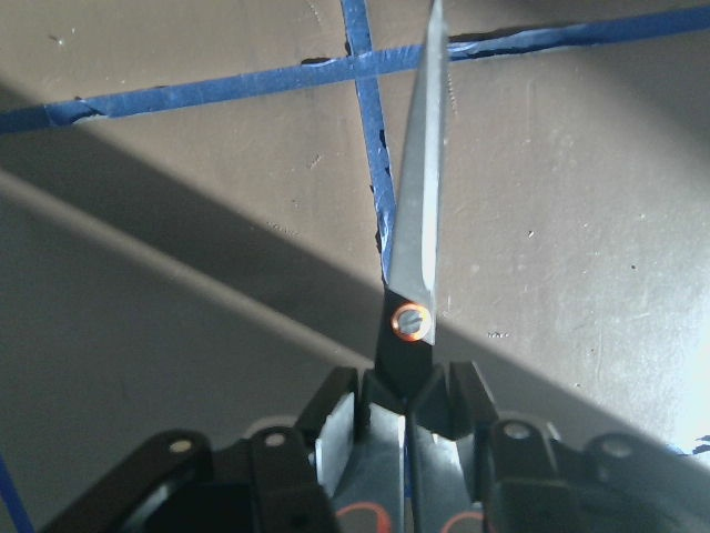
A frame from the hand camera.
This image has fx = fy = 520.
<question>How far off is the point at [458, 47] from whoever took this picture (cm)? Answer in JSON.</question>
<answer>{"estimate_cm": 23.4}</answer>
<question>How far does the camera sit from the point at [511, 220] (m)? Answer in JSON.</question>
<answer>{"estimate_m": 0.259}</answer>
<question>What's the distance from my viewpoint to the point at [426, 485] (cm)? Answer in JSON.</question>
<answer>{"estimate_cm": 12.4}</answer>
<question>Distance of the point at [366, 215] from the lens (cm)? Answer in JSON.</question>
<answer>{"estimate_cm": 25.6}</answer>
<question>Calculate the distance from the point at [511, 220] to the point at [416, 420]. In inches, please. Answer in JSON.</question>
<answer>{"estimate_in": 6.0}</answer>
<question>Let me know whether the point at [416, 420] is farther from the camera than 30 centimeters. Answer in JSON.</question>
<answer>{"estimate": false}</answer>
